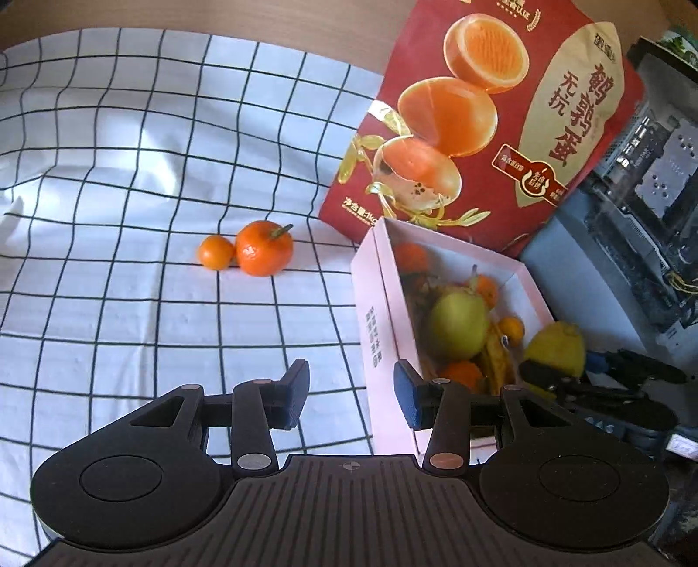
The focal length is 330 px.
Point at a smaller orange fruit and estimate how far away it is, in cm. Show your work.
Position in the image: (215, 252)
Endpoints: (206, 268), (226, 238)
Span in pixels = sqrt((226 - 206)**2 + (268 - 238)**2) = 36 px
Physical span ~ 2.9 cm
Distance from the camera = focal length * physical span / span in pixels = 330 * 2.9 / 36 = 26.6 cm
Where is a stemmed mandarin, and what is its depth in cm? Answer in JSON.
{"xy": [264, 249], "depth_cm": 24.7}
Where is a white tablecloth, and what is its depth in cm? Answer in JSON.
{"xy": [131, 183], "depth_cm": 22.0}
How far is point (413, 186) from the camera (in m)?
0.286
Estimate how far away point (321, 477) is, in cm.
5.7
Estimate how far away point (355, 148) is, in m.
0.288
